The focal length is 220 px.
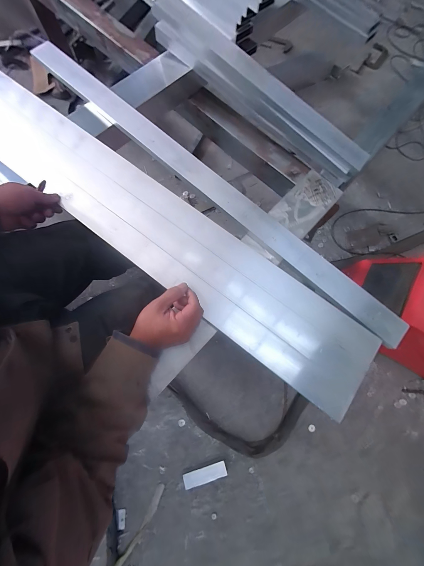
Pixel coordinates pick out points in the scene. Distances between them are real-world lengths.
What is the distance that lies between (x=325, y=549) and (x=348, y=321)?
0.993m

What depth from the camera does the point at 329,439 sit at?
0.899 meters

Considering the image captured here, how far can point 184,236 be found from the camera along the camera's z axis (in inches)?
19.04

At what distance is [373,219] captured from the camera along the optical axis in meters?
1.194

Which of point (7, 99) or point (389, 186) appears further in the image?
point (389, 186)

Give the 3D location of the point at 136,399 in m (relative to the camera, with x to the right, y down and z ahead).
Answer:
(-0.124, 0.192, 0.365)

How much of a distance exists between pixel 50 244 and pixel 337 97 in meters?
2.038

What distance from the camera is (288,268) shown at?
1.565 feet

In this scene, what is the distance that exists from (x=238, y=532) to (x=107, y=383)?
36.60 inches

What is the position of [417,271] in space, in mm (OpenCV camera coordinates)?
(690, -39, 742)

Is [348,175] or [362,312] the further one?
[348,175]

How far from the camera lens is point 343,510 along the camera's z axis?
0.856 m

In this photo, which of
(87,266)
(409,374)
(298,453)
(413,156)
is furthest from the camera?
(413,156)

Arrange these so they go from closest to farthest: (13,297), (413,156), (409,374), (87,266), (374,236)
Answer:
(13,297) → (87,266) → (409,374) → (374,236) → (413,156)

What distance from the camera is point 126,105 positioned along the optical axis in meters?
0.587

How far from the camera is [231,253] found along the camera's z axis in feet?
1.561

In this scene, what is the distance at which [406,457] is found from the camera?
905 millimetres

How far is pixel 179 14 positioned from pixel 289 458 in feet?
4.962

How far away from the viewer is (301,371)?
0.421 meters

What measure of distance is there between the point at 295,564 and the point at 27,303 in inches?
48.59

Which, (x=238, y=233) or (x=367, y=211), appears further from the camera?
(x=367, y=211)

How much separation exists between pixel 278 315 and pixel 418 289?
2.016 feet

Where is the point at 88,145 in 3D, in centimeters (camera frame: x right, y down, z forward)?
(-30.7, -34.0, 54.9)
